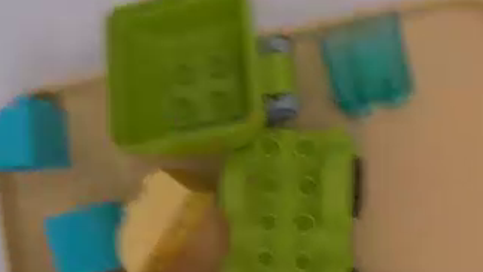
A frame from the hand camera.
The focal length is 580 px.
Q: In this photo, which edge of the pale yellow block at 161,224 faces toward the teal block at 368,63: right or left?
[A] left [B] right
A: [B]
Q: Is pulling the lime box-shaped block at 182,66 to the right in the photo a way to move it away from the teal block at 368,63?
[A] no [B] yes
A: [A]
